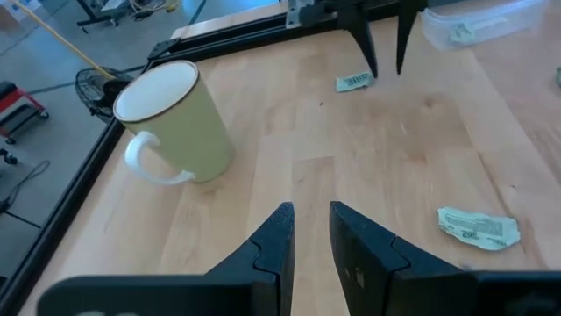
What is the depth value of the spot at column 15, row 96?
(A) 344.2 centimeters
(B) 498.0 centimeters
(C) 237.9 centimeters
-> C
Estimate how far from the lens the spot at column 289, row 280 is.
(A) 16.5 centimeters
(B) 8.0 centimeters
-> B
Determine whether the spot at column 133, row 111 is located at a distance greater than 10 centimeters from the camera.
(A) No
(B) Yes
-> B
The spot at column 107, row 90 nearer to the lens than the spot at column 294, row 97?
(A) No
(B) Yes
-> A
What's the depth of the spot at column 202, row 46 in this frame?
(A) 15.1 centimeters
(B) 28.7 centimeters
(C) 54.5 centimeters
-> C
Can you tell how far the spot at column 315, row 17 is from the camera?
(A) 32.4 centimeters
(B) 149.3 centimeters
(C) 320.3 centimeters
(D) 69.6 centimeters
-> A
